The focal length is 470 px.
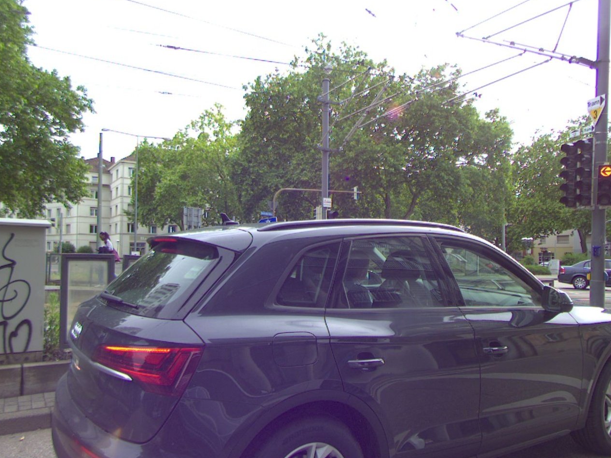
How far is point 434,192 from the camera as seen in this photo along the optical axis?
143 feet

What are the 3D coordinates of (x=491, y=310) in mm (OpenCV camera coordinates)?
(1131, 478, 2949)

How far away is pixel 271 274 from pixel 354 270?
159 centimetres

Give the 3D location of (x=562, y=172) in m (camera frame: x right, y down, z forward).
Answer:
(5.52, -1.17, 10.60)

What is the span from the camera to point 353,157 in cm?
3670

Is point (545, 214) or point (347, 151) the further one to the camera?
point (545, 214)

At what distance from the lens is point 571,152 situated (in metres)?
10.1

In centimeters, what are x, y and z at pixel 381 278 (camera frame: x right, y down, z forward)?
(49, 31, 314)

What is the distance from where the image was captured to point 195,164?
180 ft

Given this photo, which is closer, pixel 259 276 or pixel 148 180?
pixel 259 276

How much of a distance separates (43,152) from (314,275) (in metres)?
32.9

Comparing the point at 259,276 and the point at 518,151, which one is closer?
the point at 259,276

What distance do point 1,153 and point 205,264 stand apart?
32.7 metres

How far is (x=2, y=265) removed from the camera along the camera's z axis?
4015 millimetres

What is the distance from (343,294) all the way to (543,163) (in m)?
79.1

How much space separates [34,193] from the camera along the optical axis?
30.5 m

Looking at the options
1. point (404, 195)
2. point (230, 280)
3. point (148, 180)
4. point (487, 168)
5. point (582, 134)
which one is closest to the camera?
point (230, 280)

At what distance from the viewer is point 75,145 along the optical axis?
3141cm

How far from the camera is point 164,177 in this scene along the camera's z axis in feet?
175

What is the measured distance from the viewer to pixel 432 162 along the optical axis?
126 ft

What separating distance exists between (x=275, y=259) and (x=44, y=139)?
110 ft

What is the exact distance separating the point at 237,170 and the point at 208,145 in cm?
850

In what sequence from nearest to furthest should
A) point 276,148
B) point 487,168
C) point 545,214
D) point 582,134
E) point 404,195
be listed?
point 582,134 → point 487,168 → point 276,148 → point 404,195 → point 545,214
